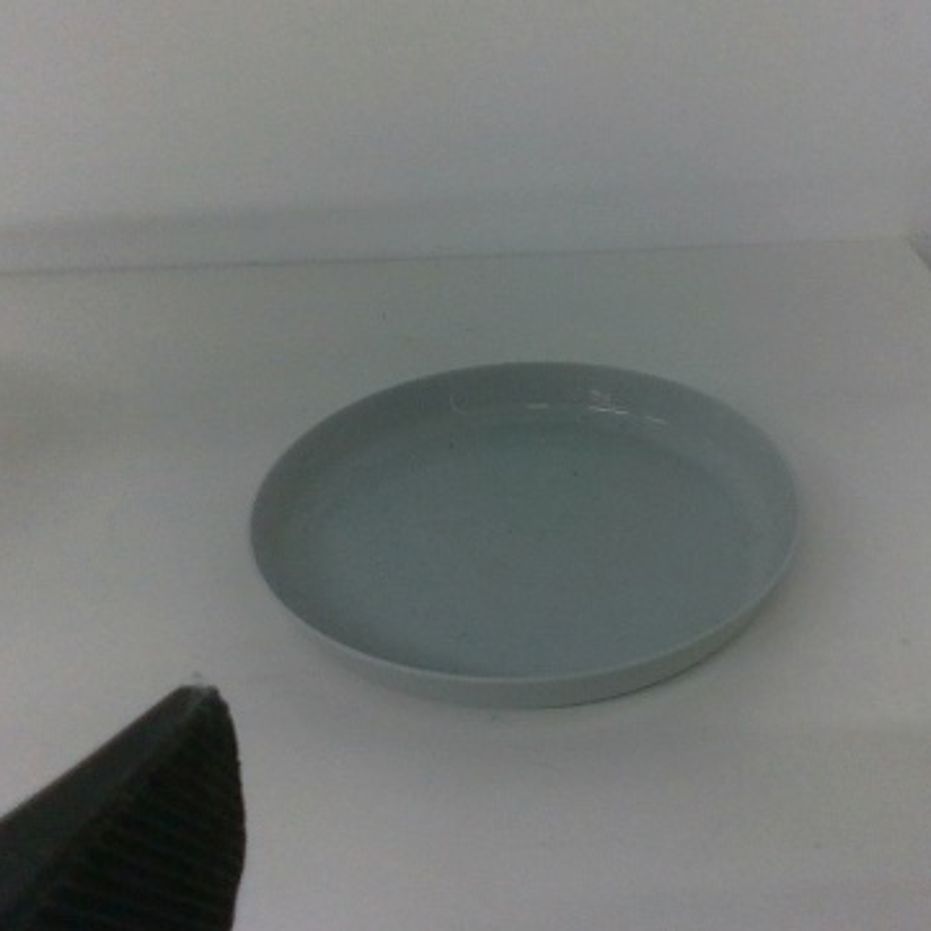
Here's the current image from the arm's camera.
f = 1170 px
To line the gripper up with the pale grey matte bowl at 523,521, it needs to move 0.011m left.
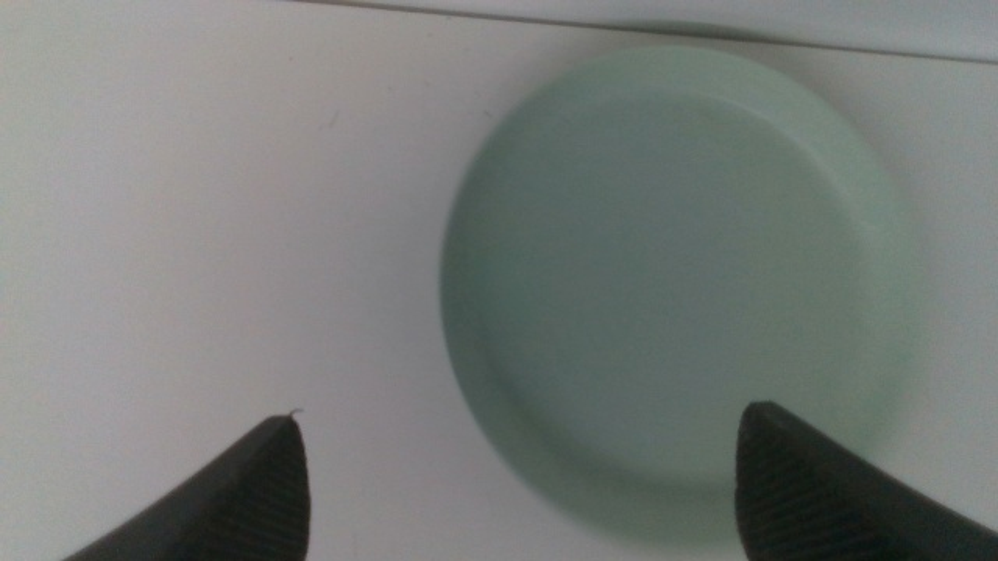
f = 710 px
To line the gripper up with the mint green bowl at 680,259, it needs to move 0.072m right.
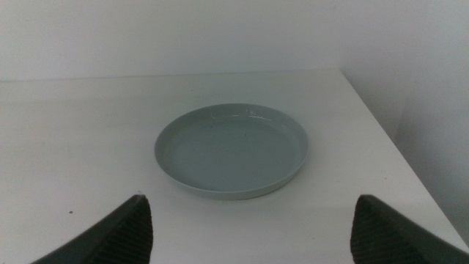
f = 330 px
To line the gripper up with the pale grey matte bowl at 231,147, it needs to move 0.011m left.
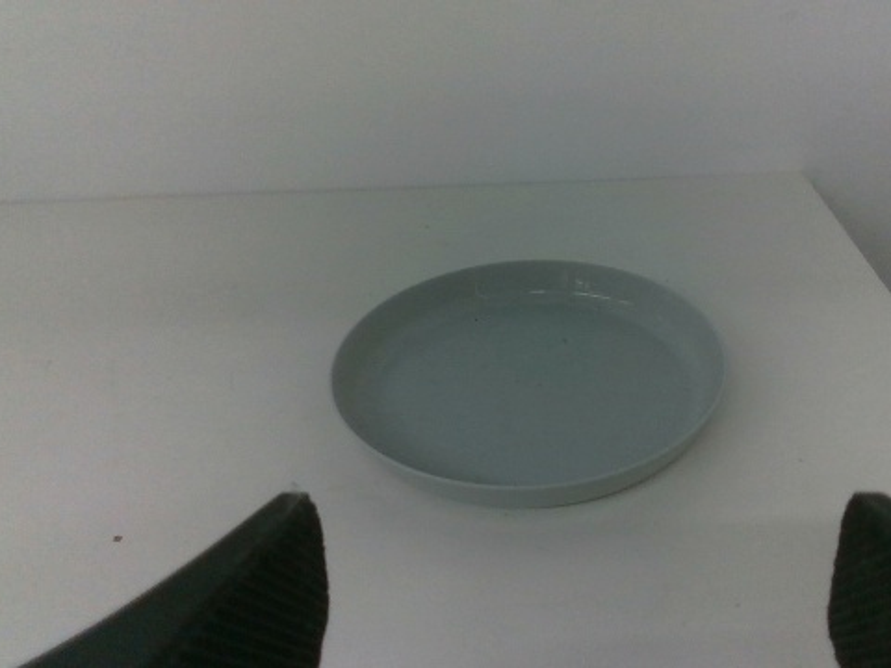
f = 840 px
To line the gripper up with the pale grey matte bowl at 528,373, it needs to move 0.011m left.
